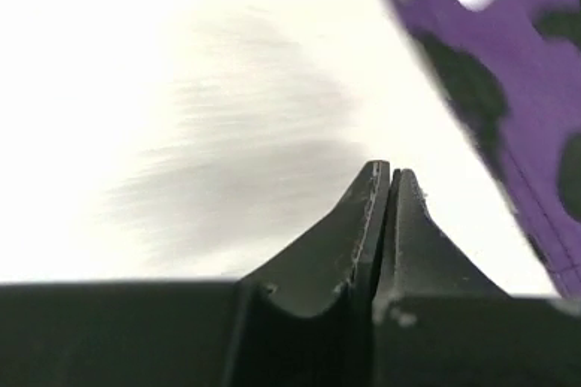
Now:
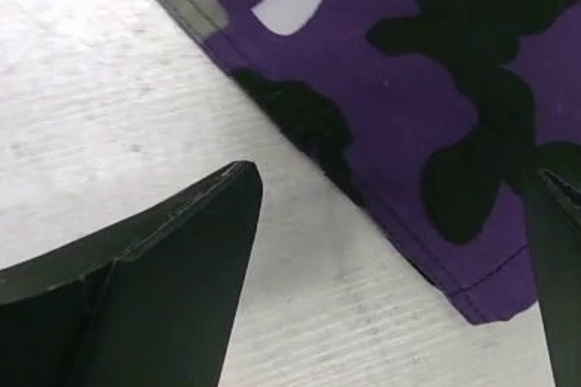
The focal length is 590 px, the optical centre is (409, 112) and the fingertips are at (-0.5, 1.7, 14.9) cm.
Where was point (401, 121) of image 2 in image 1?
[545, 102]
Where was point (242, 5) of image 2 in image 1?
out of view
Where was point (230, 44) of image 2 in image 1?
[425, 7]
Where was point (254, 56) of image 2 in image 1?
[442, 22]
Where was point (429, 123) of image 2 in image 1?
[567, 107]
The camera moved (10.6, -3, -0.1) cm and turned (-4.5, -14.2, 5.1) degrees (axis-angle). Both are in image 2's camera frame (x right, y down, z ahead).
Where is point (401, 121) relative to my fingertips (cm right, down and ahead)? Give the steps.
Match in image 1: (545, 102)
Lens distortion: small
Corrected for the turn = (545, 102) rotated by (4.5, 14.2, -5.1) degrees = (709, 32)
Parallax in x = 709 - 401 = 308 px
Pixels from centre = 709 - 409 = 300 px
Depth = (focal length * move right - pixels from centre * move ahead) / parallax = (590 * 10.6 - 300 * (-0.1)) / 308 = (6254 - (-30)) / 308 = 6284 / 308 = 20.4 cm
Right of the camera = (x - centre x) * depth / focal length = (401 - 409) * 20.4 / 590 = -0.3 cm
Down from the camera = (y - centre y) * depth / focal length = (121 - 112) * 20.4 / 590 = 0.3 cm
From the fingertips = (right, down, depth) - fingertips = (-0.3, 0.3, 20.4) - (-0.5, 1.7, 14.9) = (0.2, -1.4, 5.5) cm
Would closing now pinch that exact spot? no
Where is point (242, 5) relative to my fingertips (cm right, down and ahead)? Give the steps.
Match in image 1: out of view, so can't triangulate
Depth ~ 18.4 cm
Right of the camera = (x - centre x) * depth / focal length = (242 - 409) * 18.4 / 590 = -5.2 cm
Down from the camera = (y - centre y) * depth / focal length = (5 - 112) * 18.4 / 590 = -3.3 cm
From the fingertips = (right, down, depth) - fingertips = (-5.2, -3.3, 18.4) - (-0.5, 1.7, 14.9) = (-4.7, -5.0, 3.5) cm
Would closing now pinch that exact spot? no
